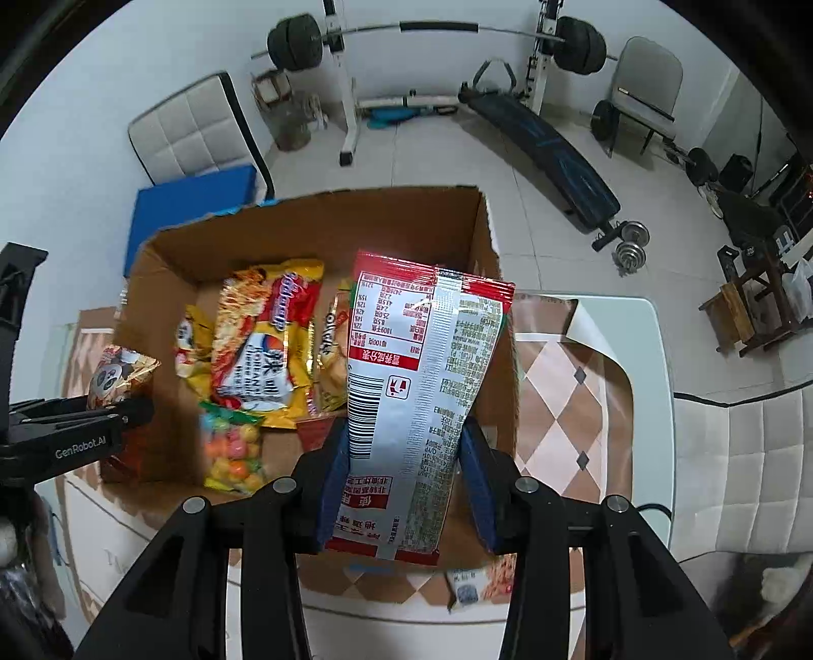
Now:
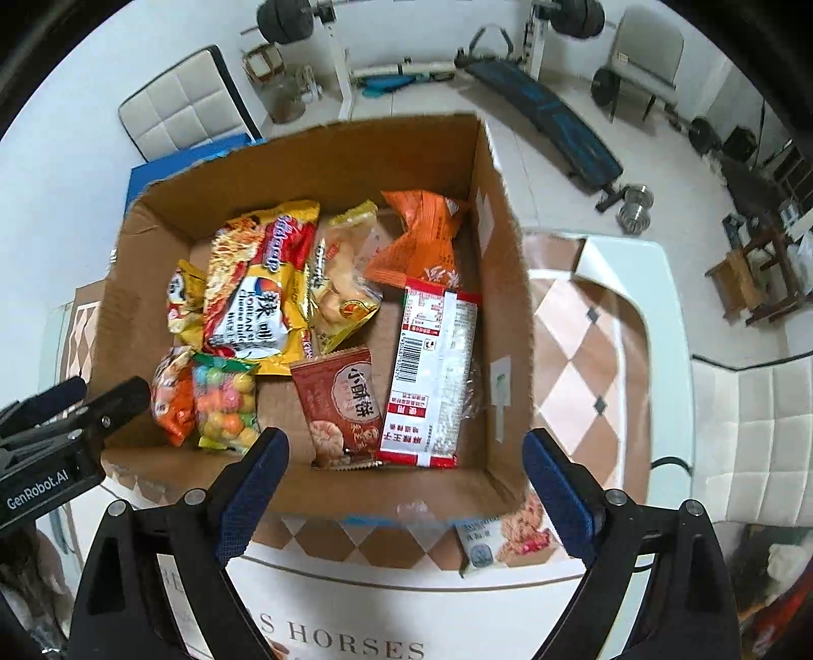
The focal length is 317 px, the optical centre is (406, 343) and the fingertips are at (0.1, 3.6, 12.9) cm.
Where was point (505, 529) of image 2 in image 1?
[490, 571]
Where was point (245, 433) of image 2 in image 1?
[250, 478]
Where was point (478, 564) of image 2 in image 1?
[465, 601]
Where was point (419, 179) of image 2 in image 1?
[421, 245]
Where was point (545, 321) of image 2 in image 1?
[534, 383]
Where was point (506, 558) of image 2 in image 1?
[491, 597]
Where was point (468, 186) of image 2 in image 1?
[467, 256]
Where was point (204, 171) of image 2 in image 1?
[213, 224]
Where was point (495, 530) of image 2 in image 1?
[480, 572]
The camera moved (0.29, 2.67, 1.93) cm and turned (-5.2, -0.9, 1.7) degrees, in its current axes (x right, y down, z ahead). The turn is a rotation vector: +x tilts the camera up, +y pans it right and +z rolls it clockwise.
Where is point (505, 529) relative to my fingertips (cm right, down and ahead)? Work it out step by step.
Same point in image 1: (490, 571)
Lens distortion: too large to triangulate
Estimated depth ≈ 21.1 cm
Right of the camera ≈ 7.9 cm
Down from the camera ≈ 14.7 cm
From the fingertips = (right, down, depth) - fingertips = (7.9, 14.7, 21.1) - (0.1, 3.6, 12.9) = (7.8, 11.1, 8.2) cm
Between the fingers? no
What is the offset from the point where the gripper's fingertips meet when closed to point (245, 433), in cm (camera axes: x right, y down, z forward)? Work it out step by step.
Same point in image 1: (250, 478)
Lens distortion: too large to triangulate
Estimated depth ≈ 22.6 cm
Right of the camera ≈ -13.1 cm
Down from the camera ≈ 7.3 cm
From the fingertips = (right, down, depth) - fingertips = (-13.1, 7.3, 22.6) - (0.1, 3.6, 12.9) = (-13.2, 3.7, 9.7) cm
Between the fingers? no
